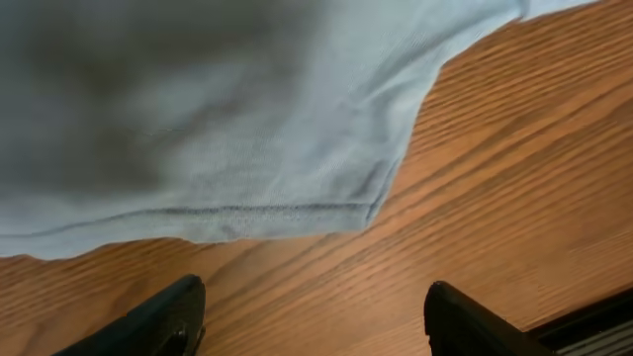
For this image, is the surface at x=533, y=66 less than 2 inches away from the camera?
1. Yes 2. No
2.
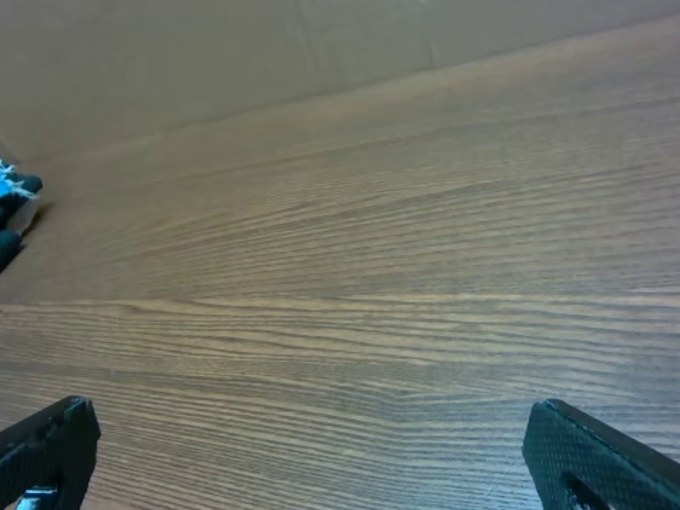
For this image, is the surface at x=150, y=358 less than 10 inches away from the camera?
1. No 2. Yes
1.
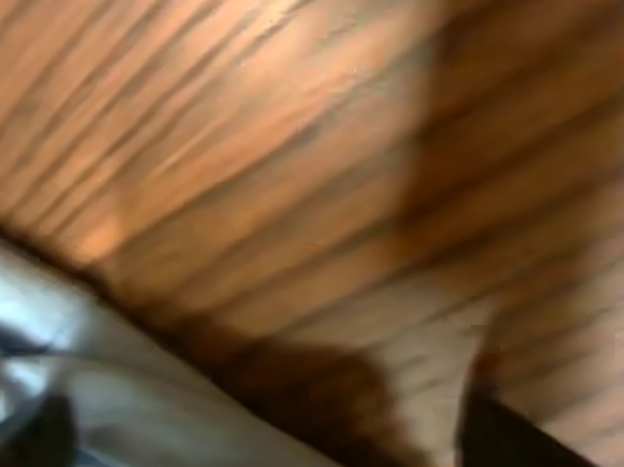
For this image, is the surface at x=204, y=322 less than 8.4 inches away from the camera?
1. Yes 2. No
1.
